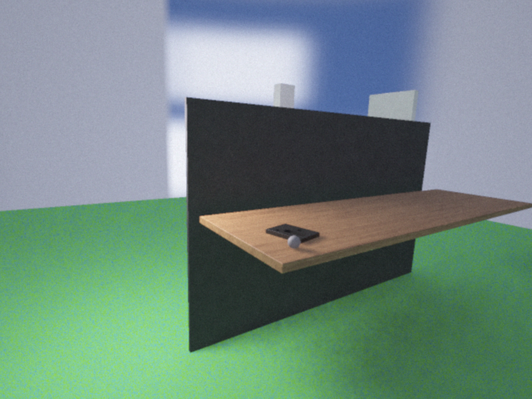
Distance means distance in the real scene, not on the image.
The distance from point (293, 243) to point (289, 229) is 17 centimetres.
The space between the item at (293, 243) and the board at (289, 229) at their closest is 3 centimetres.
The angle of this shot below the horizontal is 11°.
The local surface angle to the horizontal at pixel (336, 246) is 2°.
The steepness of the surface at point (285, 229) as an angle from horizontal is 3°.
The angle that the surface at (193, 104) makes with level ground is 90°.
